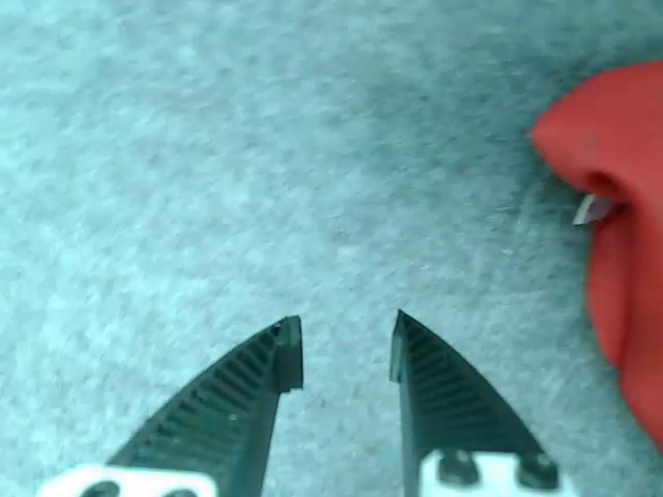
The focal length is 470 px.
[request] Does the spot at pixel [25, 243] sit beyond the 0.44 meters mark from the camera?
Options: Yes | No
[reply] No
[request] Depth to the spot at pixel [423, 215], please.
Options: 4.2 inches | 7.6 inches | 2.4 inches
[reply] 7.6 inches
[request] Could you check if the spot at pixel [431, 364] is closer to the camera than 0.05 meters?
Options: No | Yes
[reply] No
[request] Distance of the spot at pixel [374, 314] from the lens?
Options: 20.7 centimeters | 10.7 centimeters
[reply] 20.7 centimeters
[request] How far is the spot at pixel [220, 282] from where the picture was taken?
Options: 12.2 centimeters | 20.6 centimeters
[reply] 20.6 centimeters
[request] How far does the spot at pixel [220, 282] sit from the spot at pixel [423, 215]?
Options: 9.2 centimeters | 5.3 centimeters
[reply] 9.2 centimeters
